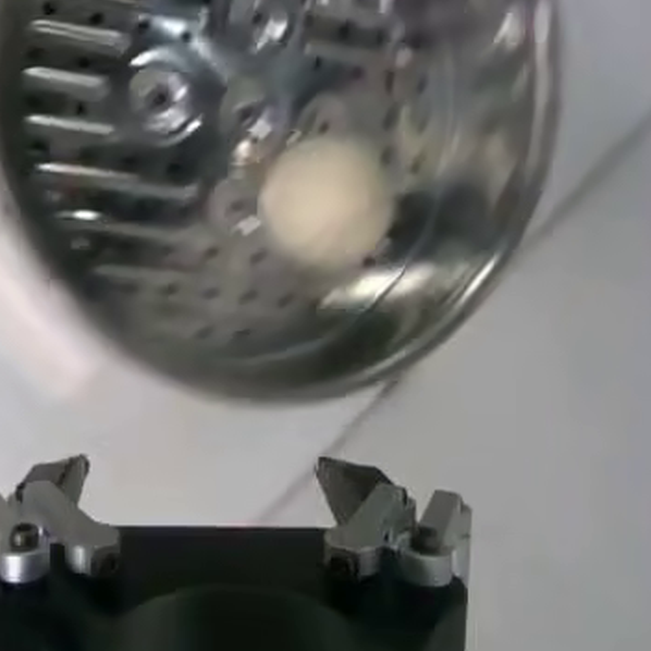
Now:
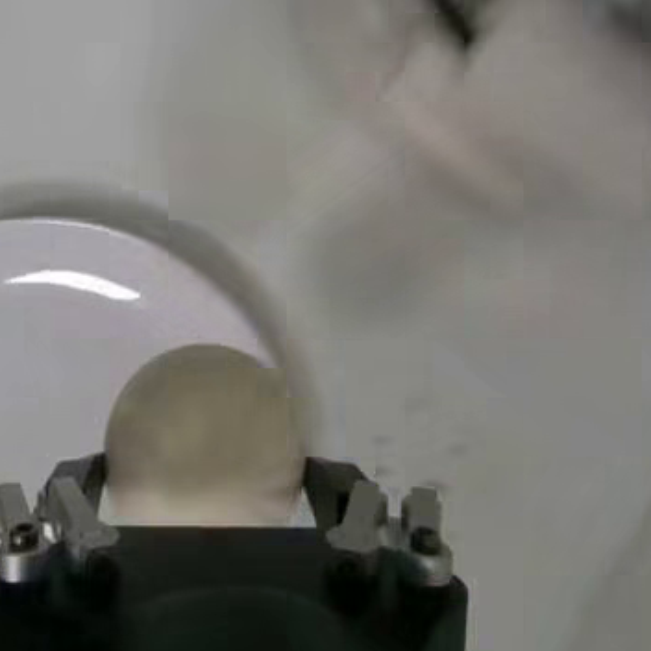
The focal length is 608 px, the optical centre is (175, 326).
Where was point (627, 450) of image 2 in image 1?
[256, 516]
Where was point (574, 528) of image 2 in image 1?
hidden
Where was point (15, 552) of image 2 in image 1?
on the gripper
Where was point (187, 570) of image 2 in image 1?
on the gripper
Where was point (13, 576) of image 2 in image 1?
on the gripper
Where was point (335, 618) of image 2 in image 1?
on the gripper
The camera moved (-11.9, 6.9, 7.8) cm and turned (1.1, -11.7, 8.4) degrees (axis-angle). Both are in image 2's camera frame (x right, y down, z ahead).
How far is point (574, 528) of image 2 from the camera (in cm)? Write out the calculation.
Same point in image 1: hidden, so can't triangulate
Estimated depth ≈ 42.8 cm
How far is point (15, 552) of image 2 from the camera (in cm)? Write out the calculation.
Same point in image 1: it moves with the camera, so can't triangulate
Estimated depth ≈ 14.2 cm
